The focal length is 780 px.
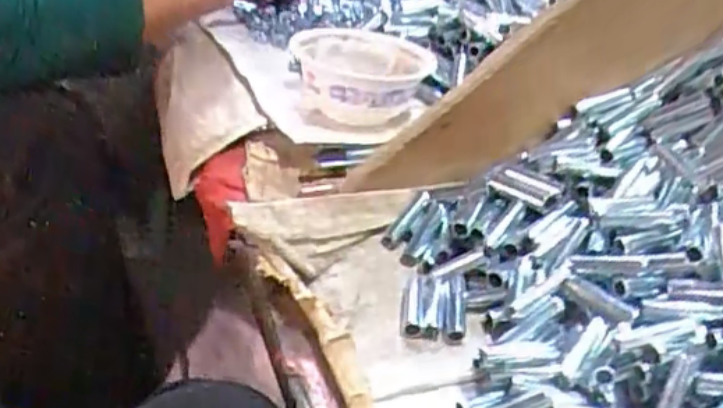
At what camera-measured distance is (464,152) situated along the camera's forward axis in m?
0.554

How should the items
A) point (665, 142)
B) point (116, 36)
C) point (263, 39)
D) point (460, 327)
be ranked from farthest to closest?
point (263, 39) → point (116, 36) → point (665, 142) → point (460, 327)

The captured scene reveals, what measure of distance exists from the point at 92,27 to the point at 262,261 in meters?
0.264

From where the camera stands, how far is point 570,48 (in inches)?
20.22

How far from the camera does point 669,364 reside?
0.407 metres

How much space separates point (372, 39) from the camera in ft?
2.055

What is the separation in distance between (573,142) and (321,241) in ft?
0.593

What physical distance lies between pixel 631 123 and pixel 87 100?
416 mm

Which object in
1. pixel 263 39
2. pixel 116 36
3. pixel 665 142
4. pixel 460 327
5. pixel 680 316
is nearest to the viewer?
pixel 680 316

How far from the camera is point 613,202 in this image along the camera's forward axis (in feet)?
1.587

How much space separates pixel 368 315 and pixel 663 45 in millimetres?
288

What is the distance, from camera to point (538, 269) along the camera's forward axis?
1.554 ft

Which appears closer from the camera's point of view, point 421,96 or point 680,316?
point 680,316

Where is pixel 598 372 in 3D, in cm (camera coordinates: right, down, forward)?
(12.7, 9.0, 41.8)

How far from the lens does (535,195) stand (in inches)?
19.90

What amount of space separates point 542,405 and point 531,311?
0.057 metres

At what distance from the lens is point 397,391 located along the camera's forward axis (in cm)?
43.7

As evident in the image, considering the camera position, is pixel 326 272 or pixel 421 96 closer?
pixel 326 272

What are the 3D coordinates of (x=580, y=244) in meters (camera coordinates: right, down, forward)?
(0.132, 0.024, 0.472)

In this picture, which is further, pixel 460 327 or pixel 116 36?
pixel 116 36

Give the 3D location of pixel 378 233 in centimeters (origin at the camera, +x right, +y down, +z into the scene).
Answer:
(1.1, 2.0, 53.0)

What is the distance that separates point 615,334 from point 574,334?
22 millimetres

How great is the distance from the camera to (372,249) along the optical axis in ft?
1.721
